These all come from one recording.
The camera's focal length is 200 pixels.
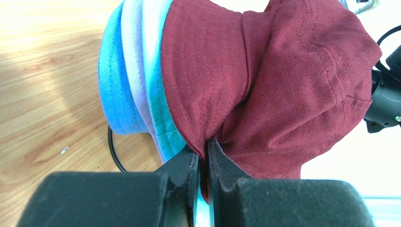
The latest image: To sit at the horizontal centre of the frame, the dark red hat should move left.
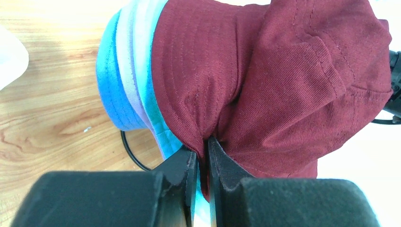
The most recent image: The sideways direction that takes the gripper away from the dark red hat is left.
